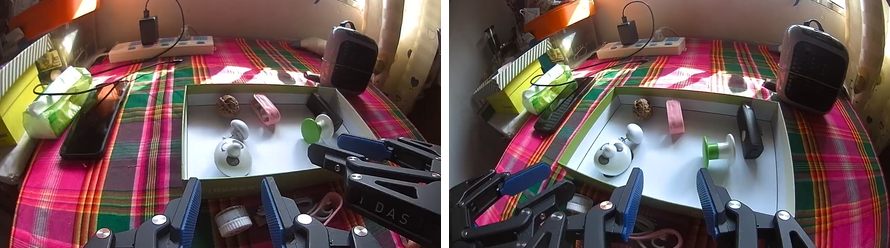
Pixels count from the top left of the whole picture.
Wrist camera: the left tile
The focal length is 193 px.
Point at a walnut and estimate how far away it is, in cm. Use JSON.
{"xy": [227, 106], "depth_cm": 23.7}
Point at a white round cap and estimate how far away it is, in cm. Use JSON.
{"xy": [233, 221], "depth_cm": 13.4}
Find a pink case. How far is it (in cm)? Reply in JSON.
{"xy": [265, 110], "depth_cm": 23.8}
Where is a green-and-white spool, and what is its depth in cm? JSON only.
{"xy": [316, 128], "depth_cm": 21.5}
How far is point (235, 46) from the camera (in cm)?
46.8
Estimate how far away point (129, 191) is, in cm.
16.8
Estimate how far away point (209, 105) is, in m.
0.269
